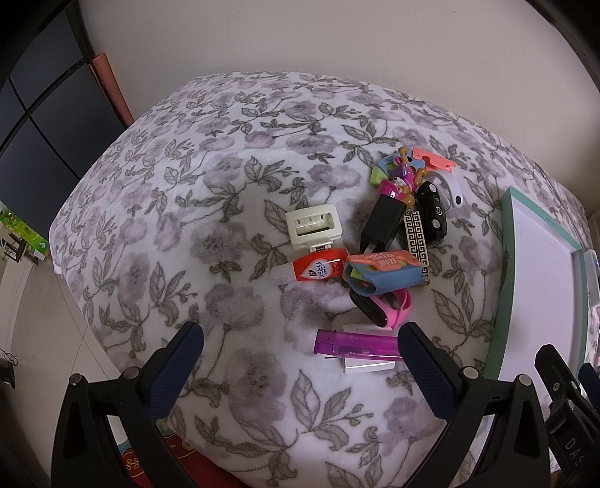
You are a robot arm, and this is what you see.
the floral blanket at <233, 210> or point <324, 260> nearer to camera It looks like point <324, 260> is nearer.
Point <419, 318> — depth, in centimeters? Close to 19.5 centimeters.
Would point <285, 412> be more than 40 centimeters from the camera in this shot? Nope.
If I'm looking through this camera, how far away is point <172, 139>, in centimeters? Depth: 36.9 centimeters.
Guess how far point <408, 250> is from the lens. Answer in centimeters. Roughly 21.2 centimeters.
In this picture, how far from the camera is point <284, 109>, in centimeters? It's roughly 36.2 centimeters from the lens.
